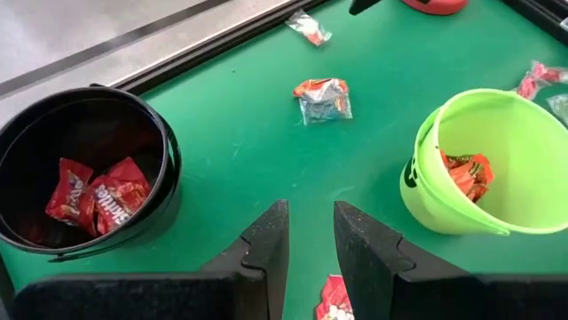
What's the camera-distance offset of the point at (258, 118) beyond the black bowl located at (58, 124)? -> 122 millimetres
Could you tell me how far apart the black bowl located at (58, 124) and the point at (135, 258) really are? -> 156 millimetres
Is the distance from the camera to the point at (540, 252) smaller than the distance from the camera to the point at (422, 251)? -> no
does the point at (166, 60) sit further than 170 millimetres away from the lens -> yes
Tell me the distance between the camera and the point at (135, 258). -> 312 millimetres
